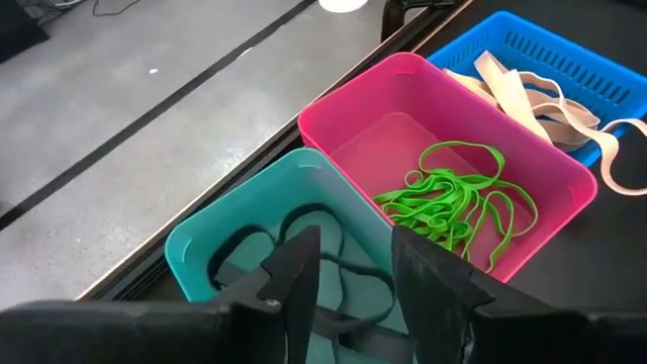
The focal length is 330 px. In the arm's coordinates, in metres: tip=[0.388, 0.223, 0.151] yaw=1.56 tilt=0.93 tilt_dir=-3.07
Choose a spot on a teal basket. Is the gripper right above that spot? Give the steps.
Teal basket: at (218, 238)
Going straight down, the gripper lands at: (362, 320)
Error right in the image ≈ -0.107 m
Error up in the image ≈ 0.058 m
Image right, in the arm's axes = (cos(yaw), sin(yaw)) = (cos(1.56), sin(1.56)) = (0.011, 1.000)
Image up, in the arm's axes = (-sin(yaw), cos(yaw)) = (-1.000, 0.011)
Move = error right * image right + error up * image up = -0.107 * (0.011, 1.000) + 0.058 * (-1.000, 0.011) = (-0.059, -0.106) m
Goal = tip + move = (0.388, 0.223) + (-0.059, -0.106) = (0.329, 0.117) m
Length of the move = sqrt((-0.059)^2 + (-0.106)^2) = 0.121 m
Lined up (within 0.02 m)? 0.121 >= 0.02, so no
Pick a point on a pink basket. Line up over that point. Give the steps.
Pink basket: at (404, 85)
Going straight down, the gripper lands at: (362, 320)
Error right in the image ≈ 0.052 m
Error up in the image ≈ 0.201 m
Image right, in the arm's axes = (cos(yaw), sin(yaw)) = (cos(1.56), sin(1.56)) = (0.011, 1.000)
Image up, in the arm's axes = (-sin(yaw), cos(yaw)) = (-1.000, 0.011)
Move = error right * image right + error up * image up = 0.052 * (0.011, 1.000) + 0.201 * (-1.000, 0.011) = (-0.200, 0.054) m
Goal = tip + move = (0.388, 0.223) + (-0.200, 0.054) = (0.188, 0.277) m
Length of the move = sqrt((-0.200)^2 + 0.054^2) = 0.207 m
Already lined up (within 0.02 m)? 0.207 >= 0.02, so no
